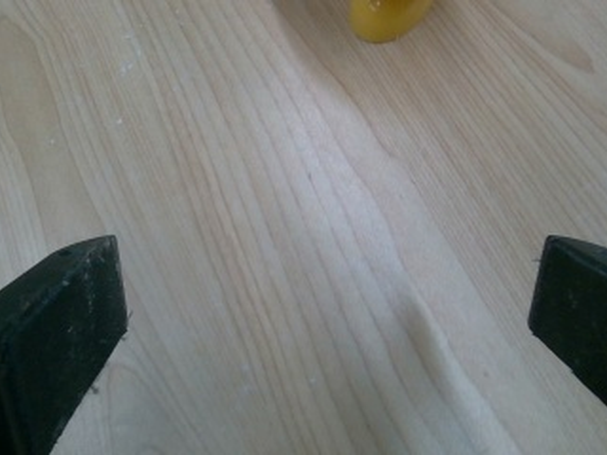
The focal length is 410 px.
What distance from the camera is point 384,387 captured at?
143mm

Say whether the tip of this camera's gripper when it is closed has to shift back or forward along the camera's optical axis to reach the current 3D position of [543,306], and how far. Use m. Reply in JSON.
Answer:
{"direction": "back", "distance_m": 0.024}

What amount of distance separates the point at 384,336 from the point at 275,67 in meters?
0.12

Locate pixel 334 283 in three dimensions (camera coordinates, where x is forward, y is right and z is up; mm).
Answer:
(153, 11, -21)

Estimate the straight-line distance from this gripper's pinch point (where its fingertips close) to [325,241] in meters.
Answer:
0.04

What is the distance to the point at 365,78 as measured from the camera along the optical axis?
17.7cm

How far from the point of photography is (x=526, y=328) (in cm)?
14.7

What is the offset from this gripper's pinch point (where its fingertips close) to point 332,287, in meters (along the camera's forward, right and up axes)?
(0.040, 0.005, -0.016)

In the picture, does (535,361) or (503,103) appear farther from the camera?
(503,103)

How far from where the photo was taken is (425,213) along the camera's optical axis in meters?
0.16

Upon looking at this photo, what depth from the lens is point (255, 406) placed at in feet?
0.47

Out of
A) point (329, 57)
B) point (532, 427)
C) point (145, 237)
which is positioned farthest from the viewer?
point (329, 57)

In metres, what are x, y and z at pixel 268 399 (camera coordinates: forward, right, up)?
(0.143, -0.012, -0.060)

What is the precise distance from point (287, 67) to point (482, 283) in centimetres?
11.9

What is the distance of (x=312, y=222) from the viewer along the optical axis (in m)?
0.16

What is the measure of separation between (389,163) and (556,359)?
9.1 cm

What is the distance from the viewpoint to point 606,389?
0.07 meters

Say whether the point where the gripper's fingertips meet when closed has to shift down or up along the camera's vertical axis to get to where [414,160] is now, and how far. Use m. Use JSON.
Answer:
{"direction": "up", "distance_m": 0.033}

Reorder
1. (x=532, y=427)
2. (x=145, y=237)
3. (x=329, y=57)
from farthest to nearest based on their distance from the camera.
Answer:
(x=329, y=57) → (x=145, y=237) → (x=532, y=427)

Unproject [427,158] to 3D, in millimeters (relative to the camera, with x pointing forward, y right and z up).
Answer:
(166, 50, 28)

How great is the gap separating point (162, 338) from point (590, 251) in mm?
132

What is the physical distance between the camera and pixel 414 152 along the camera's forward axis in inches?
6.56

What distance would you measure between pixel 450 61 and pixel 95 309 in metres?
0.17

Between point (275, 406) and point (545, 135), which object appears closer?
point (275, 406)

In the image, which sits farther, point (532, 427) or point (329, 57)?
point (329, 57)

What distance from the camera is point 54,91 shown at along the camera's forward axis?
17.9 centimetres

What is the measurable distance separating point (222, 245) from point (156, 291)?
0.03m
